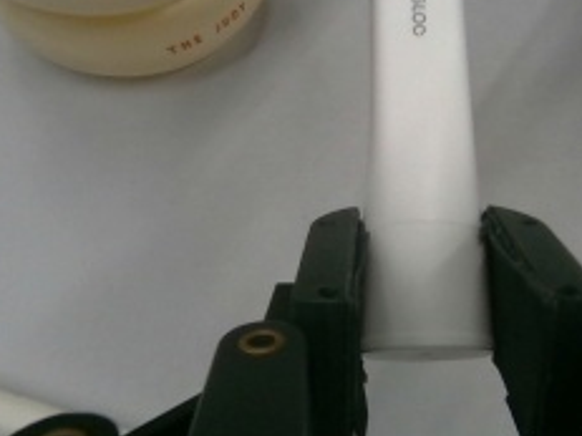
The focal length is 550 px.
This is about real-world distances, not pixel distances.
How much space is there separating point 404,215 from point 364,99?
0.132 m

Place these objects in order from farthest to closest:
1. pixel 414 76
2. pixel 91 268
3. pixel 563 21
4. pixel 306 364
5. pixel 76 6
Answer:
pixel 563 21 → pixel 91 268 → pixel 76 6 → pixel 414 76 → pixel 306 364

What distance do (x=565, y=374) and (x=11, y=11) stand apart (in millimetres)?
186

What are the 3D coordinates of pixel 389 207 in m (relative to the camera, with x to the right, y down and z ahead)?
(0.015, -0.002, 0.081)

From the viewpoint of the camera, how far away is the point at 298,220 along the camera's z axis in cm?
18.9

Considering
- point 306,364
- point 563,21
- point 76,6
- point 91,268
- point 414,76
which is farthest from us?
point 563,21

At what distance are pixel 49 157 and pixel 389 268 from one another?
0.513ft

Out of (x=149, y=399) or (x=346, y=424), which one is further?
(x=149, y=399)

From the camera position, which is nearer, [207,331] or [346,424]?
[346,424]

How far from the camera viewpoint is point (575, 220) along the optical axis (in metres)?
0.186

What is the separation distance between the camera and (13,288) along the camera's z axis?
18.5cm

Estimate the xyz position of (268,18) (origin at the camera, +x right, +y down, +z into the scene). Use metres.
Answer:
(-0.008, -0.078, 0.216)

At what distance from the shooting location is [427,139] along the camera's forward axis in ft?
0.274

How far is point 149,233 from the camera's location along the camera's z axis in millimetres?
189

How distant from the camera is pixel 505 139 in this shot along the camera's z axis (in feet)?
0.647

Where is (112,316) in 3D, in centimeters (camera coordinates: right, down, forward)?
(-5.6, 3.1, 18.1)

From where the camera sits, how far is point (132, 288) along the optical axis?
0.602ft

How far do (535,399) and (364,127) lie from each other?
14.3cm

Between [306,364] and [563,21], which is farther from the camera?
[563,21]

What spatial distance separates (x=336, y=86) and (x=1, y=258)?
0.418ft

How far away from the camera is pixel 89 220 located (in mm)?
191

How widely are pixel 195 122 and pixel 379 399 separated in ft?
0.378

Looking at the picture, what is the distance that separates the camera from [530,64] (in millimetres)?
208
